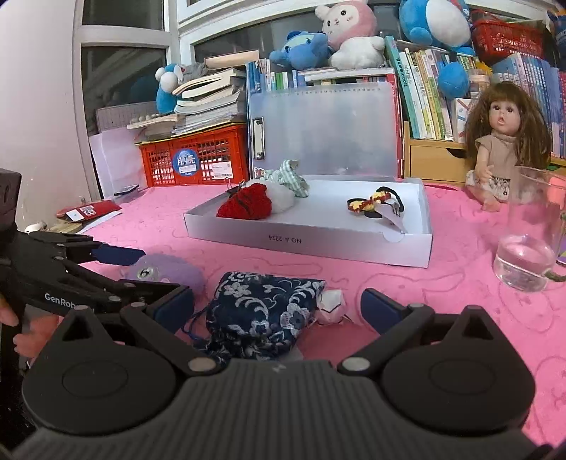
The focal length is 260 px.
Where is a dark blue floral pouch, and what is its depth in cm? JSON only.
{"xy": [261, 311], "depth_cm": 15.0}
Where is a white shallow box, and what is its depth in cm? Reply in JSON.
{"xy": [307, 244], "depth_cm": 26.3}
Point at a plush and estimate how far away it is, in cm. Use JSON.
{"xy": [166, 272], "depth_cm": 20.5}
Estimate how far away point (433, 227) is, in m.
0.296
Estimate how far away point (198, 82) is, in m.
0.565
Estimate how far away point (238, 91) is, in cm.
55.0
